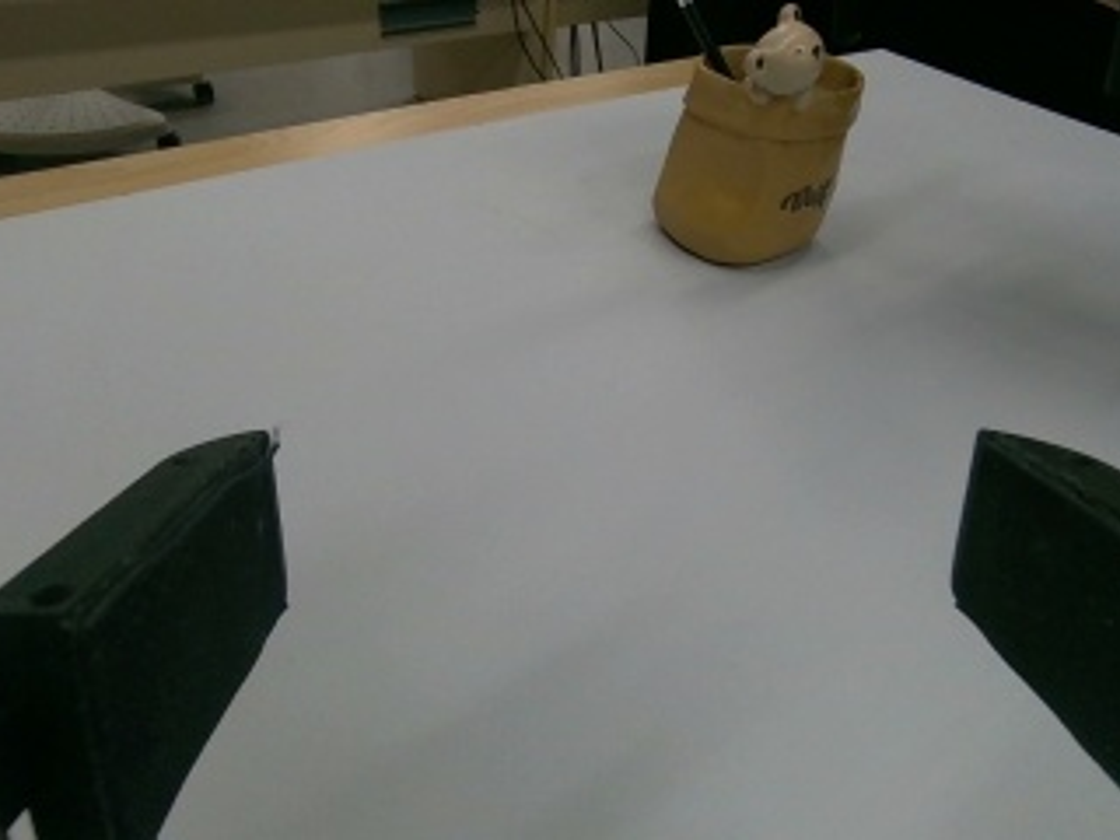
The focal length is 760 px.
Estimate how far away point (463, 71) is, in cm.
189.0
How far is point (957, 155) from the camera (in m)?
0.474
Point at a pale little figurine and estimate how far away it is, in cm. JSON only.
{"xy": [785, 54], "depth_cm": 28.5}
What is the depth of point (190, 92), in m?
2.035
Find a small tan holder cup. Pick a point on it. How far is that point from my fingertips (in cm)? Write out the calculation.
Where the fingertips would meet: pixel (605, 470), depth ≈ 11.4 cm
Small tan holder cup: pixel (757, 162), depth ≈ 31.9 cm
Forward = object depth - fingertip depth = 31.9 - 11.4 = 20.5 cm
Right of the fingertips ≈ 8.2 cm
Down from the fingertips ≈ -11.6 cm
Total distance = sqrt(forward^2 + right^2 + down^2) = sqrt(20.5^2 + 8.2^2 + (-11.6)^2) = 24.9 cm
